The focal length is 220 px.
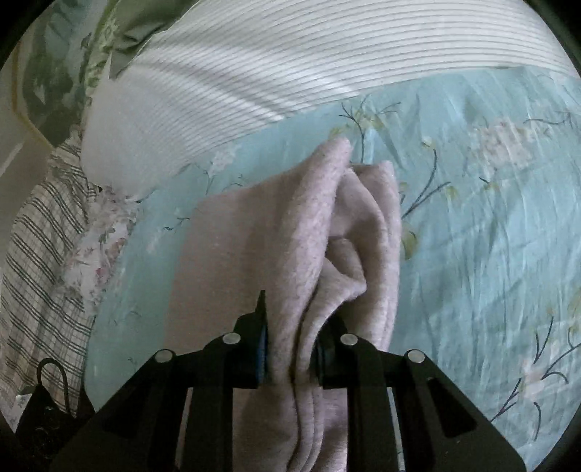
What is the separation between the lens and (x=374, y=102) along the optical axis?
0.725ft

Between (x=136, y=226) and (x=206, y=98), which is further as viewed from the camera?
(x=136, y=226)

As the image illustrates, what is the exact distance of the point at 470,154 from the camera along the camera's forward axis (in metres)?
0.124

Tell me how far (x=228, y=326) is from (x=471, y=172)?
21.1 cm

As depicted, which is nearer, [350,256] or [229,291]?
[350,256]

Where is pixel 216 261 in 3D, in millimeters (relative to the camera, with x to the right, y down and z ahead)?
(-59, 18, 172)

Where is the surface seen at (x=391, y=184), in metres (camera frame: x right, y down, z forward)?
(0.069, -0.037, 0.137)

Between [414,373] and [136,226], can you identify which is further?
[136,226]

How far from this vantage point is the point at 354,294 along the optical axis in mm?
103

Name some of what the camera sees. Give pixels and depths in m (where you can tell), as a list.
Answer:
- green patterned pillow (105, 43)
- white striped pillow (291, 65): 0.245 m

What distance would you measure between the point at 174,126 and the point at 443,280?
1.539 feet

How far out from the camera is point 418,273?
12.0 centimetres

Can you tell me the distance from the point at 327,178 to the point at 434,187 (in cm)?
8.4

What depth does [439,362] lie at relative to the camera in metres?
0.088

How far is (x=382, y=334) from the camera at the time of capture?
0.098m

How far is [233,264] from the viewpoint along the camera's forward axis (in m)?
0.161

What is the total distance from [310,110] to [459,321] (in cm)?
31.2

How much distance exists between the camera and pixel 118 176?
0.512 m
